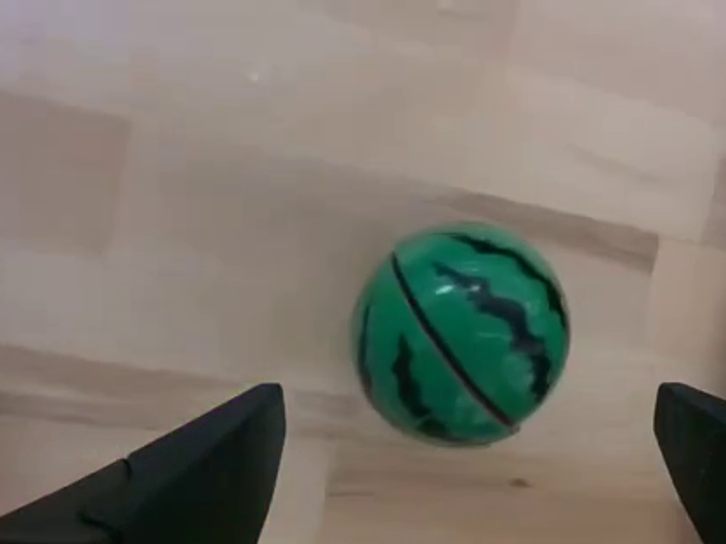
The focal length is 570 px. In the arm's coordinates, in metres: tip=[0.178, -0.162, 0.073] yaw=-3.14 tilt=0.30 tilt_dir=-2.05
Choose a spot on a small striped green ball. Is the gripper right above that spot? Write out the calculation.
Small striped green ball: at (462, 339)
Going straight down, the gripper lands at: (462, 376)
Error right in the picture ≈ 0.000 m
Error up in the picture ≈ 0.009 m
Picture right, in the arm's axes = (cos(yaw), sin(yaw)) = (cos(-3.14), sin(-3.14)) = (-1.000, -0.002)
Picture up, in the arm's axes = (-sin(yaw), cos(yaw)) = (0.002, -1.000)
Move = error right × picture right + error up × picture up = 0.000 × (-1.000, -0.002) + 0.009 × (0.002, -1.000) = (0.000, -0.009) m
Target = tip + move = (0.178, -0.162) + (0.000, -0.009) = (0.178, -0.171) m
Distance to move = √(0.000² + (-0.009)²) = 0.009 m
Lined up (within 0.02 m)? 0.009 < 0.02, so yes
